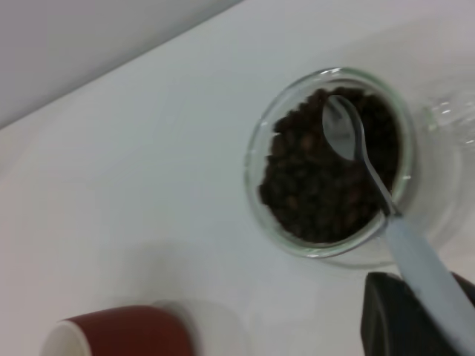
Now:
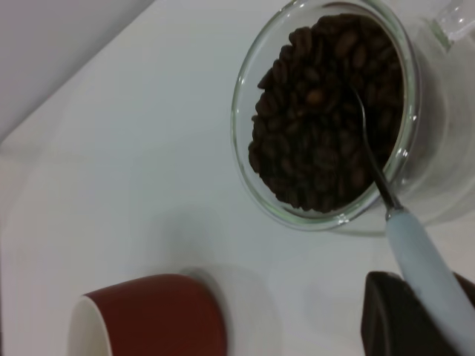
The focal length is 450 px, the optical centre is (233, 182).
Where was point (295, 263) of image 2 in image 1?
[273, 298]
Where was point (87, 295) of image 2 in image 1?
[68, 320]
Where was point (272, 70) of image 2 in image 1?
[284, 120]
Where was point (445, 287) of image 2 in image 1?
on the gripper
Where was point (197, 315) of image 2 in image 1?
[172, 345]
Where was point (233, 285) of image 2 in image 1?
[208, 319]
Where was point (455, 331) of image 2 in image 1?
on the gripper
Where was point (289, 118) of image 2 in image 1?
[297, 161]
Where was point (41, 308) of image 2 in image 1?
out of view
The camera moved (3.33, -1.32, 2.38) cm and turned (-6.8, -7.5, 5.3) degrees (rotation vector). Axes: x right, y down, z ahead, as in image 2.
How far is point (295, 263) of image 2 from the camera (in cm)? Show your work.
Same point in image 1: (273, 298)
Lens distortion: small
Corrected for the turn = (273, 298) rotated by (6.8, 7.5, -5.3) degrees = (340, 237)
Disparity in x = 340 − 295 = 45 px
Pixels from centre = 340 − 233 = 107 px
Depth = (focal length × move right − pixels from centre × move ahead) / disparity = (450 × 3.33 − 107 × 2.38) / 45 = (1498.5 − 254.66) / 45 = 1243.84 / 45 = 27.6 cm
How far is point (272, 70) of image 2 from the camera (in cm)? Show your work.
Same point in image 1: (284, 120)
Lens distortion: small
Corrected for the turn = (284, 120) rotated by (6.8, 7.5, -5.3) degrees = (338, 55)
Disparity in x = 338 − 272 = 66 px
Pixels from centre = 338 − 233 = 105 px
Depth = (focal length × move right − pixels from centre × move ahead) / disparity = (450 × 3.33 − 105 × 2.38) / 66 = (1498.5 − 249.9) / 66 = 1248.6 / 66 = 18.9 cm
